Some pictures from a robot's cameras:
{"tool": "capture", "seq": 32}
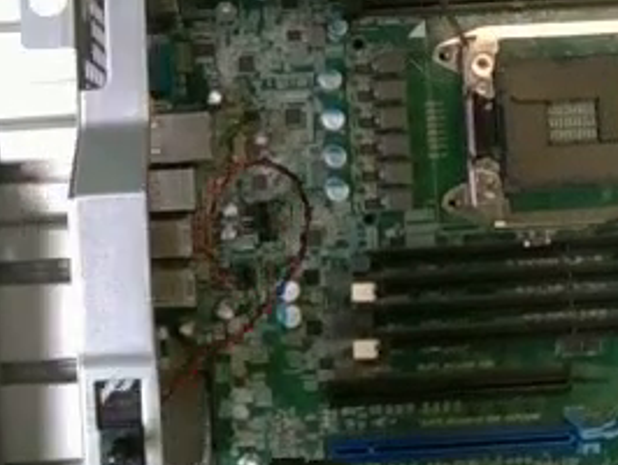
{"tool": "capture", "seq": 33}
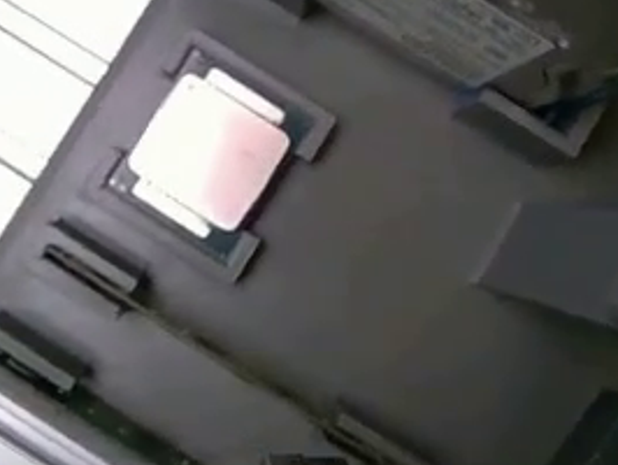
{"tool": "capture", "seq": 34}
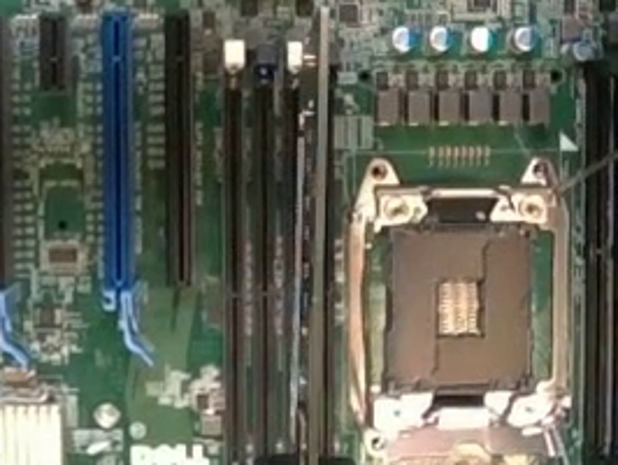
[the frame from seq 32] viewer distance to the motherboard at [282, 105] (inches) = 13.7
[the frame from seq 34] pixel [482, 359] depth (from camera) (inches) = 12.9
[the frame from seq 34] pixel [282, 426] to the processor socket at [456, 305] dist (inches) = 2.9
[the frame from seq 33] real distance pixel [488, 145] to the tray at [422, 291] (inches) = 2.1
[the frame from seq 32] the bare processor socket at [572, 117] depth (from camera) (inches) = 14.0
